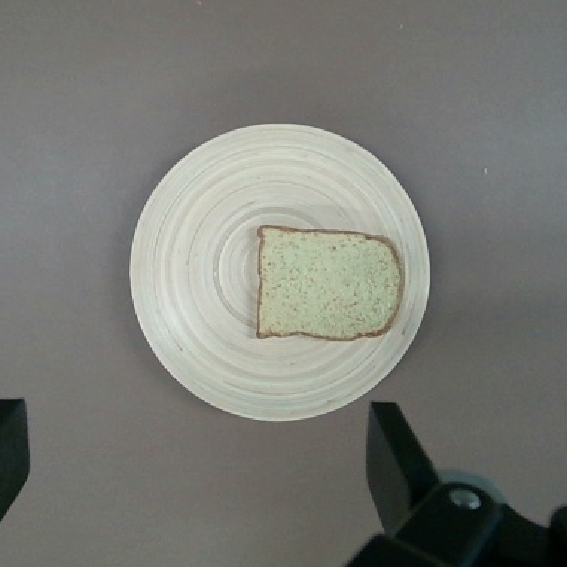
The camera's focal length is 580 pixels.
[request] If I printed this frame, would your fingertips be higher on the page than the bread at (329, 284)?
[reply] No.
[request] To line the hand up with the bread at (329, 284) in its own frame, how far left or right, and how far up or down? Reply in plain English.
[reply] In the gripper frame, pointing the fingers straight at the bread at (329, 284) calls for a shift of 0.106 meters to the right and 0.042 meters down.
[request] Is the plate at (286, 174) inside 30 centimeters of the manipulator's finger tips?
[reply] no
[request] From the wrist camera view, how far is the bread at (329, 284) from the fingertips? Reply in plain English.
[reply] The bread at (329, 284) is located 0.433 meters from the end effector's fingertips.
